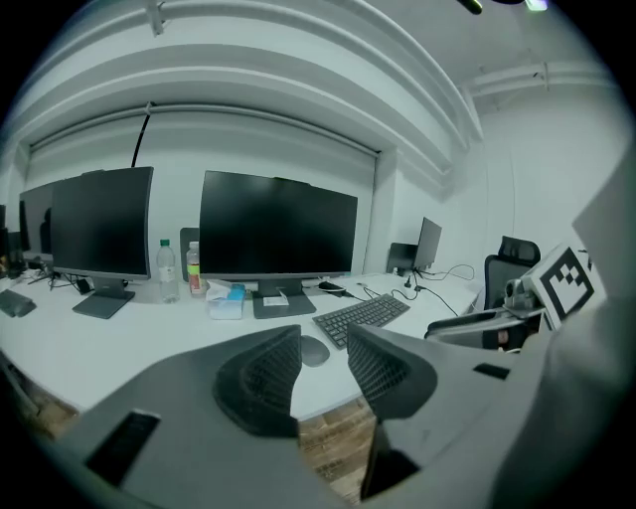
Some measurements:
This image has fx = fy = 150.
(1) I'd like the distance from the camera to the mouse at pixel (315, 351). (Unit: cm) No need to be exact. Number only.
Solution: 30
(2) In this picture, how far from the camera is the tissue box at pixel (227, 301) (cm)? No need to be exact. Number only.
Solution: 38
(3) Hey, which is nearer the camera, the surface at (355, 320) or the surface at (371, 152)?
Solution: surface at (355, 320)
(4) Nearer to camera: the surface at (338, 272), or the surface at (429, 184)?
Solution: surface at (338, 272)
